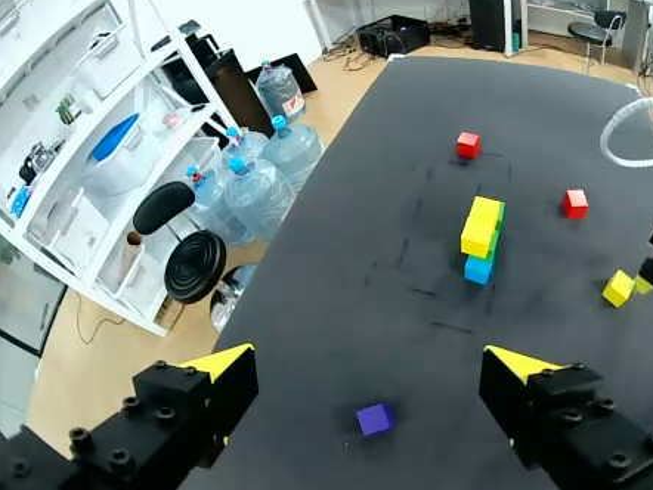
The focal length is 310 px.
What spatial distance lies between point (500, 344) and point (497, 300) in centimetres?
5.7

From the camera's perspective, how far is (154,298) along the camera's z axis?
4.617 ft

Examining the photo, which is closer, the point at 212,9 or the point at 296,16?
the point at 212,9

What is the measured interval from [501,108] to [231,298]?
1233mm

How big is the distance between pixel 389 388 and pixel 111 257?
1.54 m

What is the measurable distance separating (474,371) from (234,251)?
1.44 meters

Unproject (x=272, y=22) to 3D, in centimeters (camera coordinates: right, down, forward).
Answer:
(-49.7, -176.9, 201.6)

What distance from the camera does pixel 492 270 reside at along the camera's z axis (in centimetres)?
35.7

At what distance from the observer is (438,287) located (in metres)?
0.38

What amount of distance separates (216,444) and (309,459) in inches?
12.43

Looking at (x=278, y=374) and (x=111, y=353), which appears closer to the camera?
(x=278, y=374)

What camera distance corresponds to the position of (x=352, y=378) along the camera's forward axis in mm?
354

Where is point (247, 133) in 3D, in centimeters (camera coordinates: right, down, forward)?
(-40.1, -54.2, 143.5)

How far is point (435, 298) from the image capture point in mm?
369

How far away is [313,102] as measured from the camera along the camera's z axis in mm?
2104

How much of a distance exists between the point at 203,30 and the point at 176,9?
0.856ft

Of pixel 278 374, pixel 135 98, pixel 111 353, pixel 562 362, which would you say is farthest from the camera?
pixel 111 353

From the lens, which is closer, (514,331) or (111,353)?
(514,331)

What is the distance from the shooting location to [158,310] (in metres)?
1.52

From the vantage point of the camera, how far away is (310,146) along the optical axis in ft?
4.39

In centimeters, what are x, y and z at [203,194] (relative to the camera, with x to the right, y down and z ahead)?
(-55.4, -22.1, 129.9)

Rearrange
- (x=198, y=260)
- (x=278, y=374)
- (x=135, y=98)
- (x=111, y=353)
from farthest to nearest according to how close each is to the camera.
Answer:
1. (x=111, y=353)
2. (x=135, y=98)
3. (x=198, y=260)
4. (x=278, y=374)

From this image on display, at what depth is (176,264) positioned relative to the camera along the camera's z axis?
1161mm
